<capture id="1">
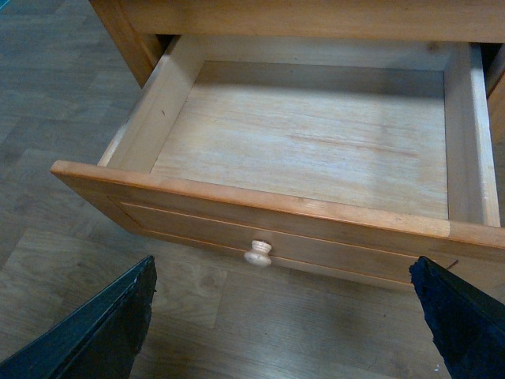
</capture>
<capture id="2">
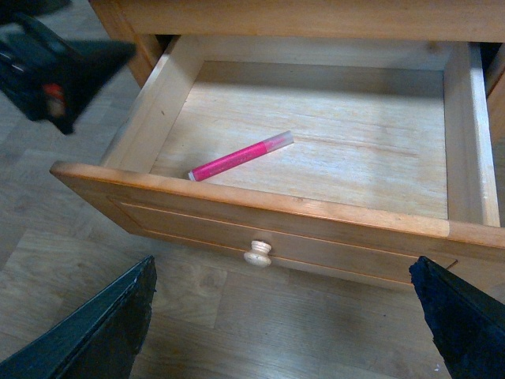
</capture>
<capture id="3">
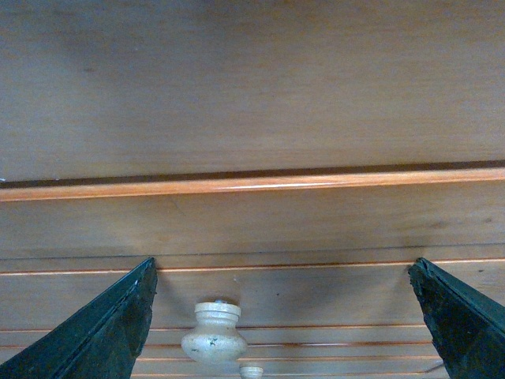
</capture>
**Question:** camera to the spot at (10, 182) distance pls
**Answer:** 0.071 meters.

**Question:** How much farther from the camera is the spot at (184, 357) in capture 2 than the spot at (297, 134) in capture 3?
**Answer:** 0.493 meters.

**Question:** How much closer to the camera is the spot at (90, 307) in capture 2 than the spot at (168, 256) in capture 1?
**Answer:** 0.583 meters.

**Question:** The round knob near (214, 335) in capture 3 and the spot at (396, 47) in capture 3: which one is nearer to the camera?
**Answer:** The spot at (396, 47) in capture 3.

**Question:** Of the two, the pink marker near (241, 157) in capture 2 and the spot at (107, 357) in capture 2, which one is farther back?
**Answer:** The pink marker near (241, 157) in capture 2.

